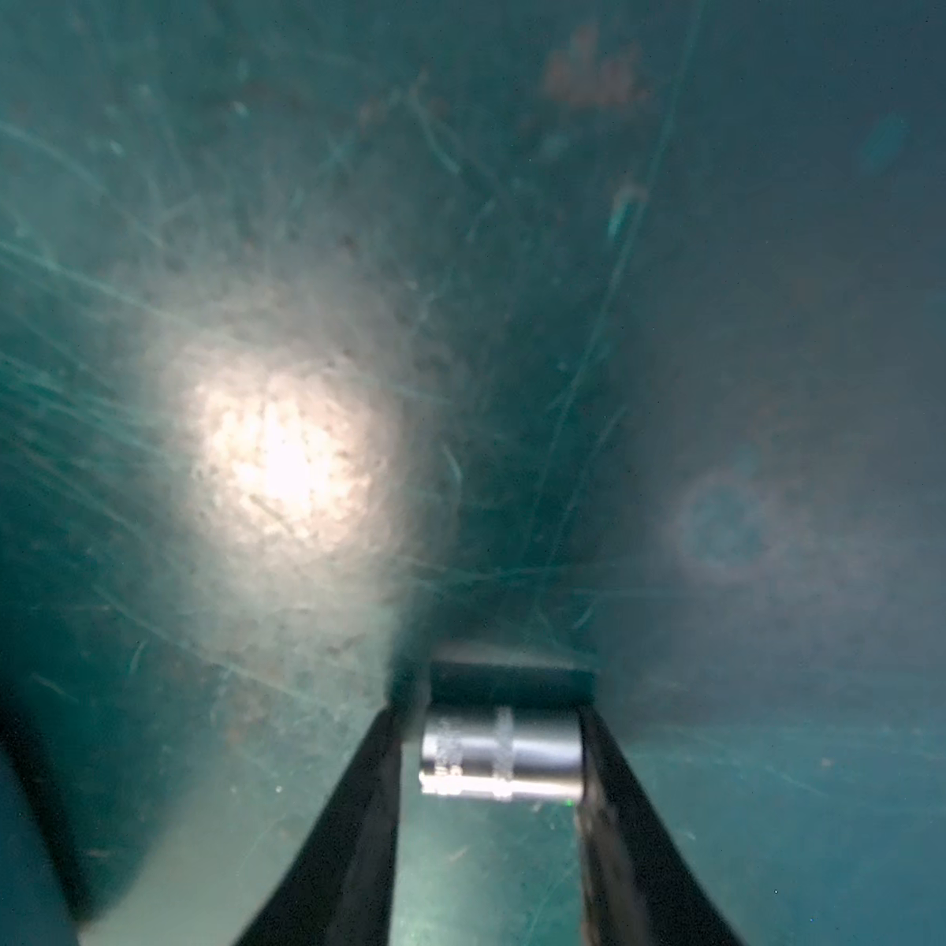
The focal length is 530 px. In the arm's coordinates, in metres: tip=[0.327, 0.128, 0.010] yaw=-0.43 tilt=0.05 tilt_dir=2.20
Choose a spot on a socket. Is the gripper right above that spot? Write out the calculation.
Socket: pixel (500, 751)
Spot straight below the gripper: (493, 765)
Gap right in the image: about 0.000 m
Gap up in the image: about 0.011 m
Image right, in the arm's axes = (cos(yaw), sin(yaw)) = (cos(-0.43), sin(-0.43)) = (0.909, -0.417)
Image up, in the arm's axes = (-sin(yaw), cos(yaw)) = (0.417, 0.909)
Move = gap right * image right + gap up * image up = 0.000 * (0.909, -0.417) + 0.011 * (0.417, 0.909) = (0.005, 0.010) m
New position = tip + move = (0.327, 0.128) + (0.005, 0.010) = (0.332, 0.138) m
Distance to move = sqrt(0.005^2 + 0.010^2) = 0.011 m
Lined up (within 0.02 m)? 0.011 < 0.02, so yes
